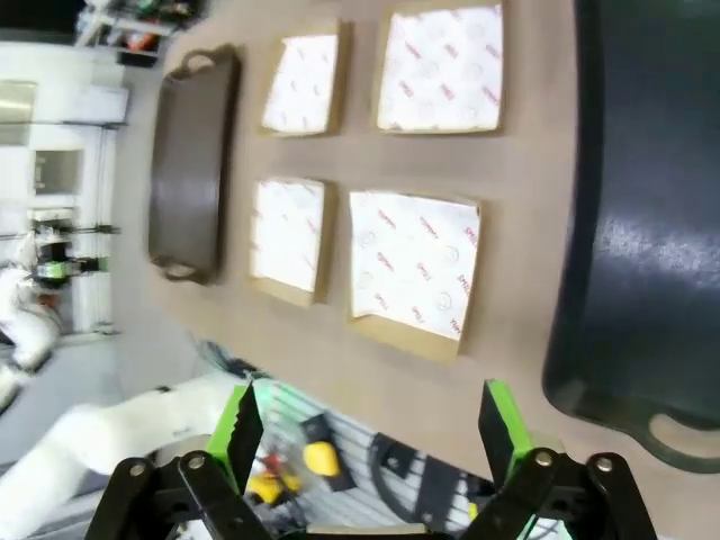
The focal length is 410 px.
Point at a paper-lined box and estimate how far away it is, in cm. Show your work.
Location: (294, 213)
Endpoints: (284, 299), (298, 178)
Apparent size = √((298 − 284)² + (299 − 178)²) = 122 px
Physical size ≈ 15.1 cm
Distance = focal length × physical size / apparent size = 410 × 15.1 / 122 = 50.7 cm
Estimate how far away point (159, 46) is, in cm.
256.6
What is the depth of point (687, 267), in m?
0.237
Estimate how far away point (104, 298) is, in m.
3.464
